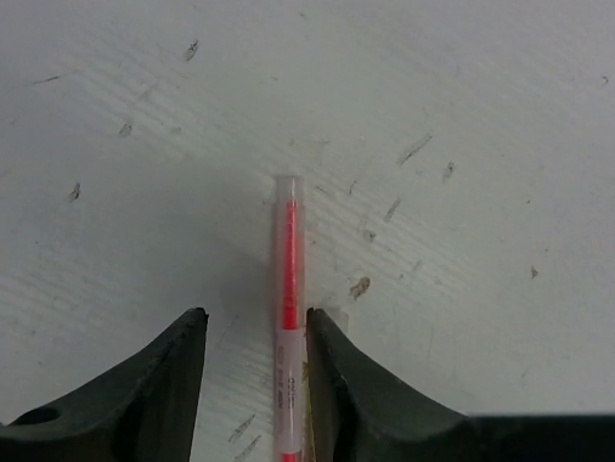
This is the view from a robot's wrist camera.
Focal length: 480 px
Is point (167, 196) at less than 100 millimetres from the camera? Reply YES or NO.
NO.
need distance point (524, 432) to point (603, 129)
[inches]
Around 7.4 inches.
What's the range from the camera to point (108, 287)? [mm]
Around 163 millimetres.
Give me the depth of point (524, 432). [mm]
Around 34 millimetres.
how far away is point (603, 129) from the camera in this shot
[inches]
Around 7.3 inches.
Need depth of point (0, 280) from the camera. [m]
Around 0.157 metres.
